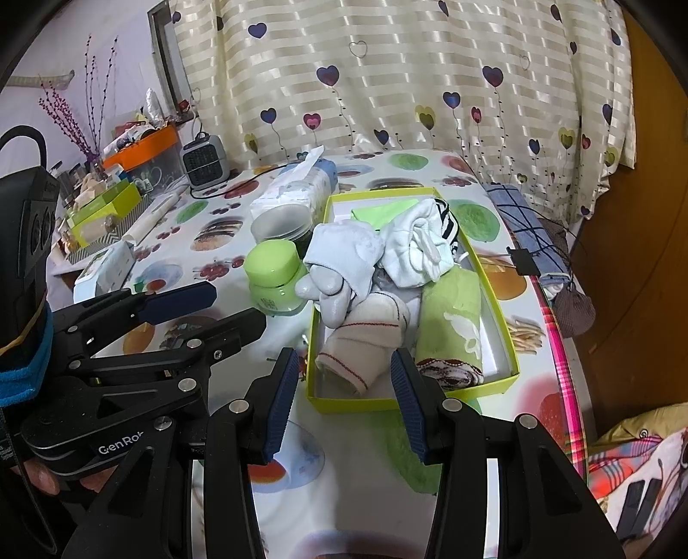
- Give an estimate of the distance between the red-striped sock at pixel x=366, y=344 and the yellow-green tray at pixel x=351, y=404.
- 4.2 cm
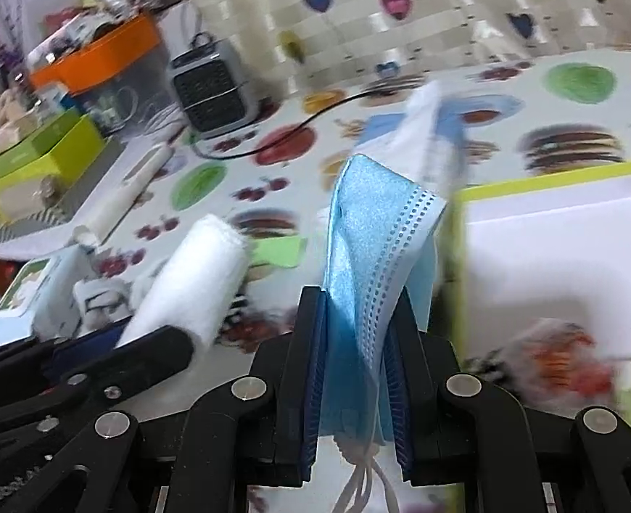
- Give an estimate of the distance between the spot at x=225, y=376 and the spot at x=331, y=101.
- 42.3 cm
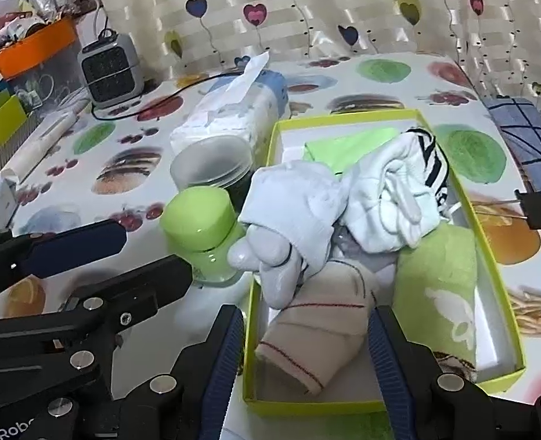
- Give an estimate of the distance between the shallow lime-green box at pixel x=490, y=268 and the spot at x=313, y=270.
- 11.3 cm
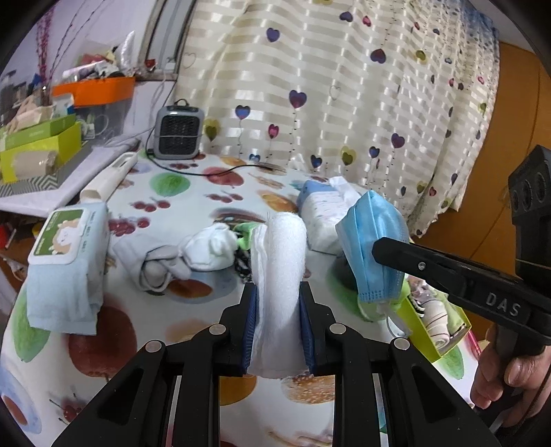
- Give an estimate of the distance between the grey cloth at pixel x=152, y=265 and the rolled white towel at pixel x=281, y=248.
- 13.8 cm
